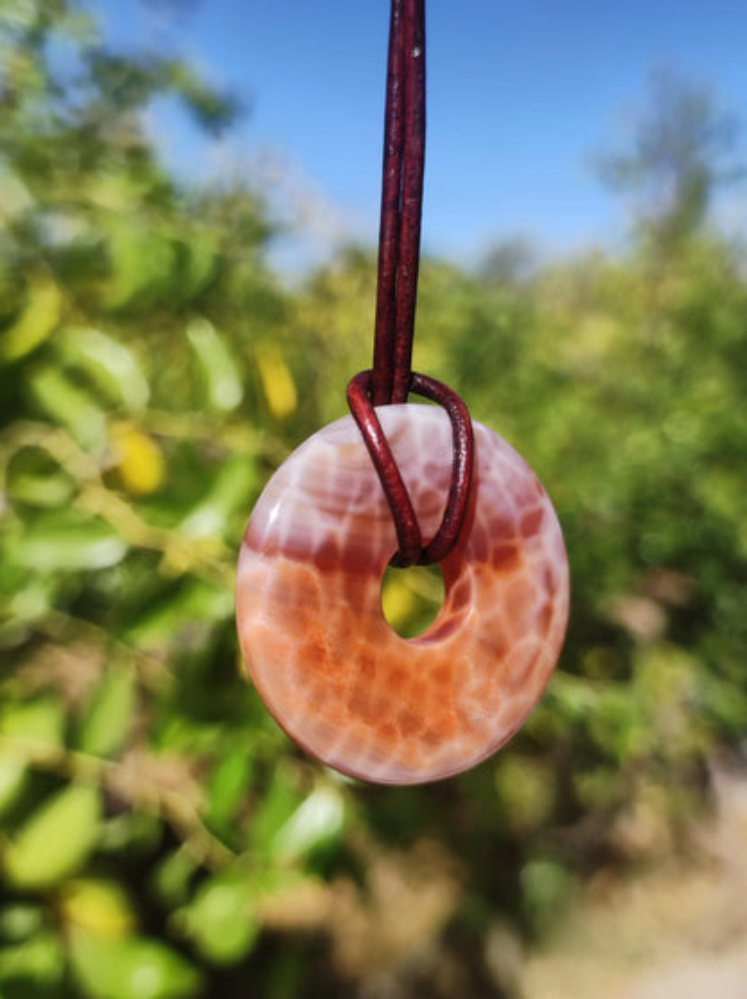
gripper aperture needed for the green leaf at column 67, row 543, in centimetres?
1.7 cm.
